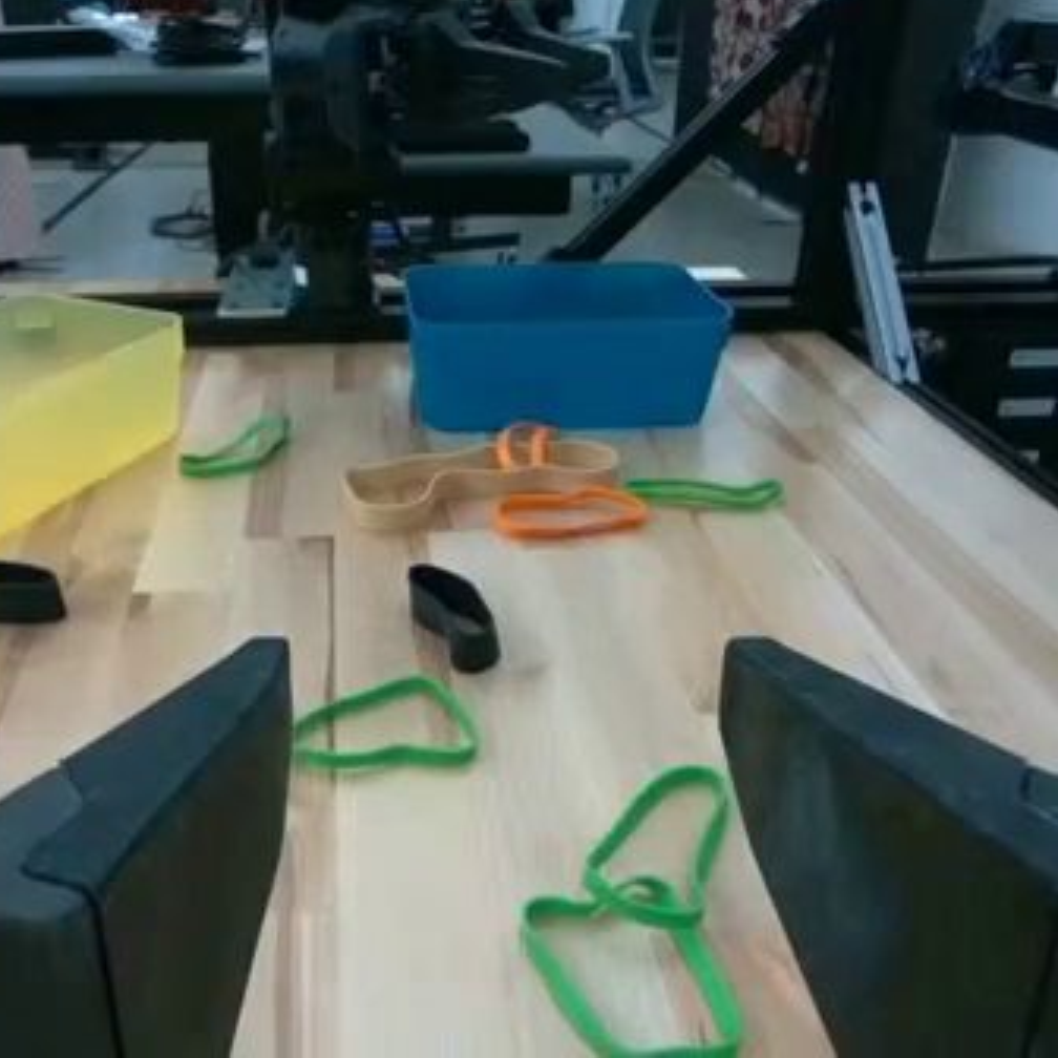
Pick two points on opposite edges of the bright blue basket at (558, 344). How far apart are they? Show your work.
Real size ≈ 17.8 cm
Opposite edges: (414, 347), (722, 347)
Apparent size = 722 − 414 = 308 px
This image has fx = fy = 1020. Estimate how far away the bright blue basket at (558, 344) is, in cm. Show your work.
Distance from the camera = focal length × real size / apparent size = 1020 × 17.8 / 308 = 58.9 cm
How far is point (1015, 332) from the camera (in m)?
0.773
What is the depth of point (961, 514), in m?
0.506
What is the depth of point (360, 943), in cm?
28.3
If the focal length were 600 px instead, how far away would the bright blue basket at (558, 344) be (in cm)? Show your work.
Distance from the camera = focal length × real size / apparent size = 600 × 17.8 / 308 = 34.7 cm
